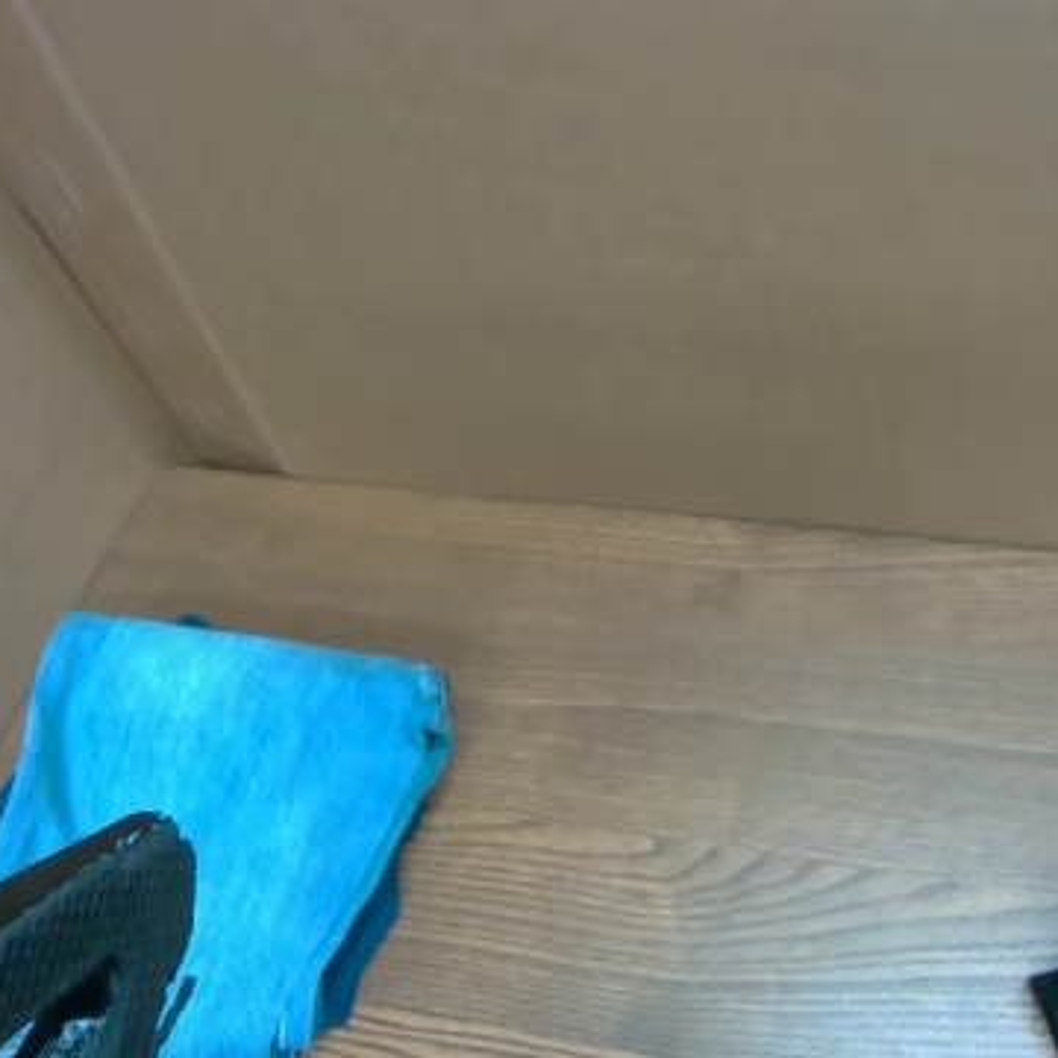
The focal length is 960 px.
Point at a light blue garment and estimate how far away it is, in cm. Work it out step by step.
Location: (257, 736)
Endpoints: (25, 748), (371, 891)
Apparent size = √((371 - 25)² + (891 - 748)²) = 374 px
Real size ≈ 21.6 cm
Distance from the camera = focal length × real size / apparent size = 960 × 21.6 / 374 = 55.4 cm
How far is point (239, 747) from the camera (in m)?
0.558
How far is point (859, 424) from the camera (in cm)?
64.3
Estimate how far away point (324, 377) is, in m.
0.691
